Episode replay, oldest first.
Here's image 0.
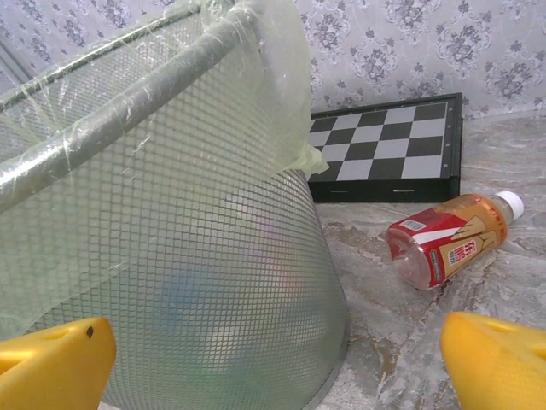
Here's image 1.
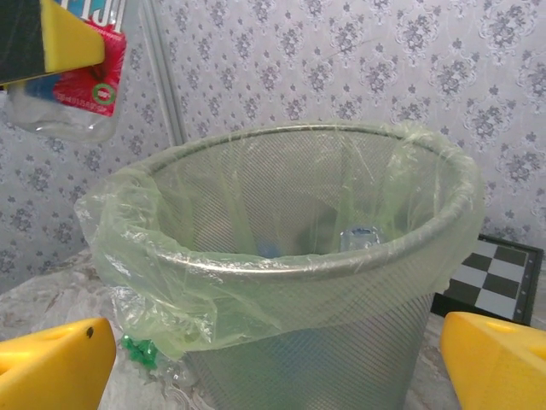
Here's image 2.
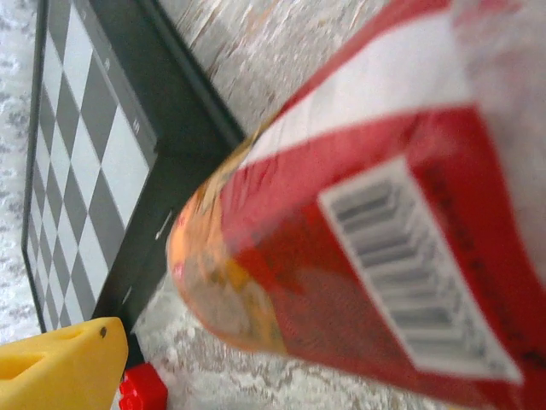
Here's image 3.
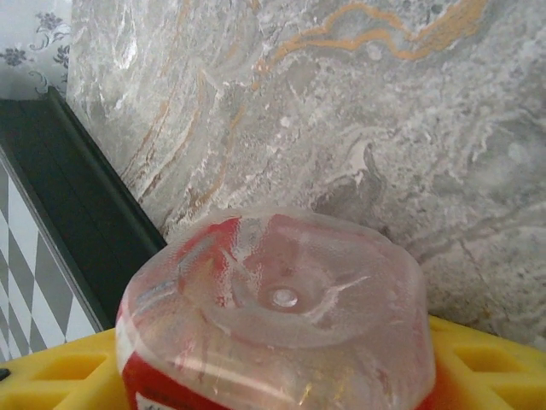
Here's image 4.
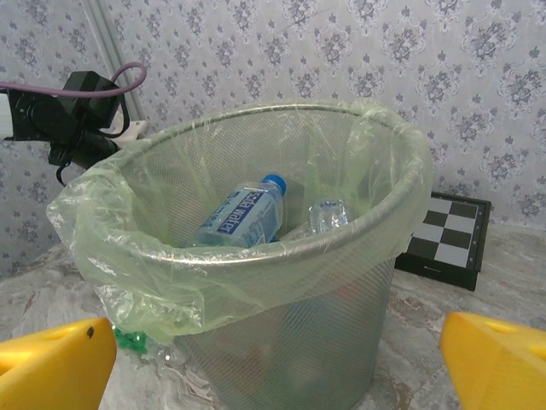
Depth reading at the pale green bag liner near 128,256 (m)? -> Roughly 0.195 meters
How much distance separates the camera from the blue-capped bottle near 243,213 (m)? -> Roughly 0.328 meters
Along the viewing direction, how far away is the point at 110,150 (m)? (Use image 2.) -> Roughly 0.158 meters
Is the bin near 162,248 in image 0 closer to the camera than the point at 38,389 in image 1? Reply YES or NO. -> NO
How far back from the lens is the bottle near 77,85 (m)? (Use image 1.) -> Roughly 0.194 meters
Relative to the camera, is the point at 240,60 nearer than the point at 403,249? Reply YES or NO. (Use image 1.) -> NO
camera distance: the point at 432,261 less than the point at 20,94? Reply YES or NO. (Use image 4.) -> NO
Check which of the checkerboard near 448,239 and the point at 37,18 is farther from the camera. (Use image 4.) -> The point at 37,18
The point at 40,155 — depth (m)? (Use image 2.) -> Roughly 0.269 meters
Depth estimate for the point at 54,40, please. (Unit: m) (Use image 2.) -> Roughly 0.206 meters
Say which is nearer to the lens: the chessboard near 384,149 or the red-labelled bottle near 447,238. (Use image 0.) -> The red-labelled bottle
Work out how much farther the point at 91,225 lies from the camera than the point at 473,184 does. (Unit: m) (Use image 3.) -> Roughly 0.078 meters
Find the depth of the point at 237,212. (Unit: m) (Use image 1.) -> Roughly 0.390 meters
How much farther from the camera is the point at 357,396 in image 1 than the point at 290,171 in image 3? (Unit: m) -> 0.130 meters
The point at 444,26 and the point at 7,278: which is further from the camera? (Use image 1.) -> The point at 7,278
